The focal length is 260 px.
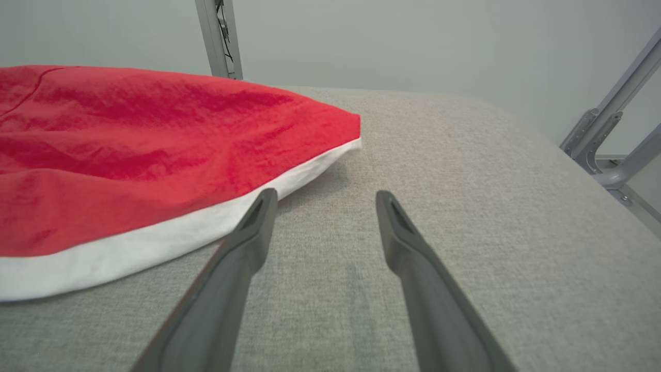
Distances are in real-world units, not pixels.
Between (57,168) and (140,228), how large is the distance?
8.2 centimetres

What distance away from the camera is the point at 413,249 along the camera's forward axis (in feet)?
0.262

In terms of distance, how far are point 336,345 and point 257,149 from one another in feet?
0.379

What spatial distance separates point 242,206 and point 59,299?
95 millimetres

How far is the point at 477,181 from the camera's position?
0.201 m

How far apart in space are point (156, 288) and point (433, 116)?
28.5 centimetres

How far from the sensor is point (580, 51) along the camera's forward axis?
562mm

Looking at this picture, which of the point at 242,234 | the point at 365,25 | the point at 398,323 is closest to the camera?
the point at 242,234

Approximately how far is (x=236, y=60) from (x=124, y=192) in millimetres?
528

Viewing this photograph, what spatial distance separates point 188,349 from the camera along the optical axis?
52 millimetres

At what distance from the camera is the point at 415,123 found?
264mm

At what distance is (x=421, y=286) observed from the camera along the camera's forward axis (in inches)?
2.80

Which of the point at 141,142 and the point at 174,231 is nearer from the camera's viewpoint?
the point at 174,231

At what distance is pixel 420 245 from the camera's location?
0.264ft

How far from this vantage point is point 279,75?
1.959 feet

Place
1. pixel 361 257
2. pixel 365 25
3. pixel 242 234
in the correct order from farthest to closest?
1. pixel 365 25
2. pixel 361 257
3. pixel 242 234

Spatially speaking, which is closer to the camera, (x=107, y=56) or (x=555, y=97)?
(x=107, y=56)

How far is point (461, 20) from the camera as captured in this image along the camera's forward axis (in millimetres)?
526

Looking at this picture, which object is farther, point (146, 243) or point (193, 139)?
point (193, 139)

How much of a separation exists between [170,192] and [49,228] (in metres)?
0.059

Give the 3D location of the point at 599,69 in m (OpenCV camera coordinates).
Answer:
(0.667, -0.281, 0.589)

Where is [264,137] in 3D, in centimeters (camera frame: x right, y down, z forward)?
(-4.1, -2.9, 16.1)

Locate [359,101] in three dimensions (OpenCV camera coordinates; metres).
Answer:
(0.035, -0.096, 0.298)
